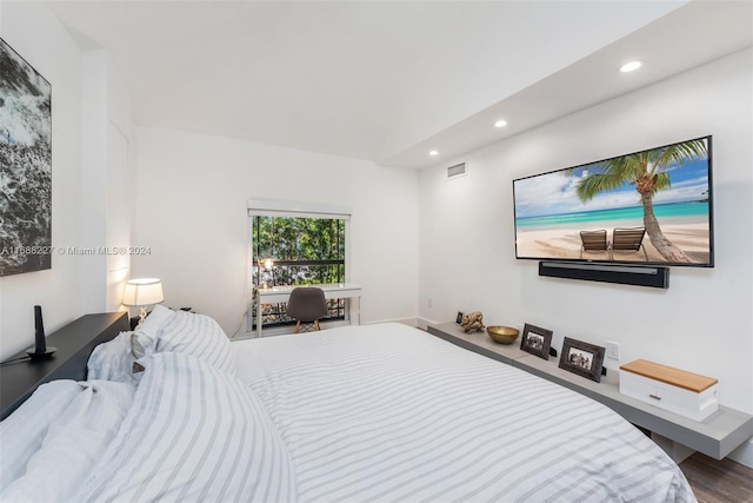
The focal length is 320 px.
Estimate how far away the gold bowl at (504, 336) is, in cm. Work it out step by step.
Opposite edges: (486, 330), (519, 334)
Real size: about 32.0 cm
Size in the image = sqrt((519 - 486)^2 + (334 - 330)^2) = 33 px
Distance from the camera = focal length * real size / size in the image = 320 * 32.0 / 33 = 310.3 cm
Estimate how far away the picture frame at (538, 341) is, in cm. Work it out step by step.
Opposite edges: (521, 337), (550, 346)
Real size: about 27.3 cm
Size in the image = sqrt((550 - 521)^2 + (346 - 337)^2) = 30 px
Distance from the camera = focal length * real size / size in the image = 320 * 27.3 / 30 = 291.2 cm
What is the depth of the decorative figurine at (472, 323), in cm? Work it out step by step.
Opposite edges: (460, 325), (484, 325)
Real size: about 25.9 cm
Size in the image = 484 - 460 = 24 px
Distance from the camera = focal length * real size / size in the image = 320 * 25.9 / 24 = 345.3 cm
